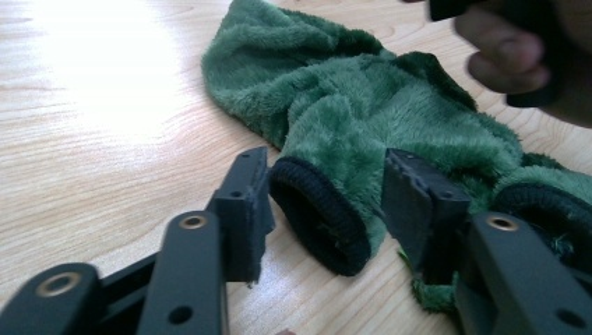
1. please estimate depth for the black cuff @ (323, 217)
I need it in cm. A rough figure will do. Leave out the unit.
10
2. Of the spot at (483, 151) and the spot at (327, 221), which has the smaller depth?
spot at (327, 221)
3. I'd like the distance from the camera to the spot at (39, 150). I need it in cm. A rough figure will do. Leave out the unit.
12
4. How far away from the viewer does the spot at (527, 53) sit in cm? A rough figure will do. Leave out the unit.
14
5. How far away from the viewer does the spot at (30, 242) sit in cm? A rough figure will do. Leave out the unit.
10
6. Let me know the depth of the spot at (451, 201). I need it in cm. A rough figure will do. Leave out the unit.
7
